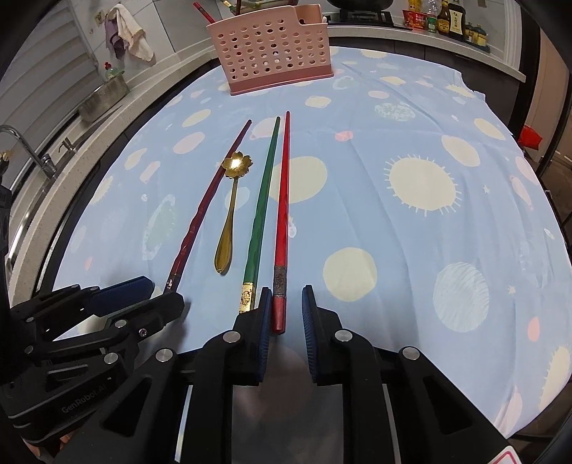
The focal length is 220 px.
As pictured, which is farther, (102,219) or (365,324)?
(102,219)

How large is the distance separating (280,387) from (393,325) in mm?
71

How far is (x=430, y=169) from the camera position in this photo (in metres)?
0.158

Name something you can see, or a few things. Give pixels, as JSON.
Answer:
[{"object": "sauce bottles", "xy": [448, 19]}]

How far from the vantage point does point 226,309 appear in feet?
0.431

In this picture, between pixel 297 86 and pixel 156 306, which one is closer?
pixel 156 306

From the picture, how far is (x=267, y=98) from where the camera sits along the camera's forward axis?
0.278m

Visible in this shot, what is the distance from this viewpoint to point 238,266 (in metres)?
0.146

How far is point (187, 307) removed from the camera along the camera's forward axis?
137 millimetres

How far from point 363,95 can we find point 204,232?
0.867 ft

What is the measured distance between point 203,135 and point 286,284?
232mm

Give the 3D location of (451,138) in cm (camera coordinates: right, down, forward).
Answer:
(18.2, -11.3, 17.6)

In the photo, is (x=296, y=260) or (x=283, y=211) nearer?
(x=296, y=260)

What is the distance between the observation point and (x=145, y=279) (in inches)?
5.67

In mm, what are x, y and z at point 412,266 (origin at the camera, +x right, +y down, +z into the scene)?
(78, 17, 122)

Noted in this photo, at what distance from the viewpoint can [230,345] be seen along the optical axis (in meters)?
0.073

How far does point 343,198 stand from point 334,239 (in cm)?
3.5

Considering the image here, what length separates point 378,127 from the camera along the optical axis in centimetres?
19.8
